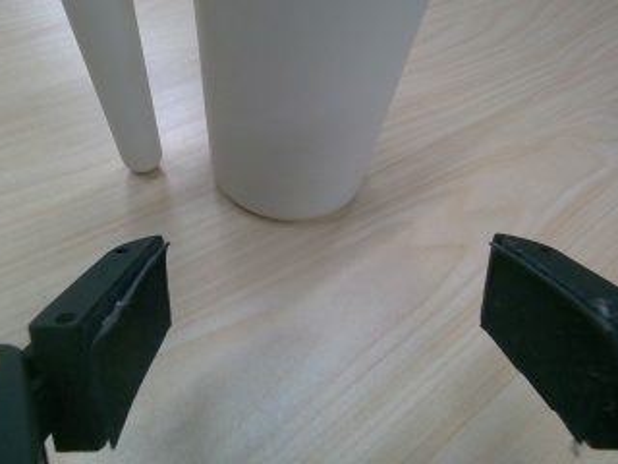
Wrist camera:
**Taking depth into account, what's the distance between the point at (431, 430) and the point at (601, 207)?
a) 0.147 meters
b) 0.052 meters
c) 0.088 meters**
a) 0.147 meters

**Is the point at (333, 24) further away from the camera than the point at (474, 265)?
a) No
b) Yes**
a) No

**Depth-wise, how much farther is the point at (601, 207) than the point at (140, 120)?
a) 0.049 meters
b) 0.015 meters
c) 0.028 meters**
a) 0.049 meters

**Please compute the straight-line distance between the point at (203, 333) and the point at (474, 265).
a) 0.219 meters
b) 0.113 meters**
b) 0.113 meters

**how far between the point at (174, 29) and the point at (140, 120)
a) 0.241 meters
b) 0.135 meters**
b) 0.135 meters

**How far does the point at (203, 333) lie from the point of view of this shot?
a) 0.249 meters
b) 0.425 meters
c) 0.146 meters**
c) 0.146 meters

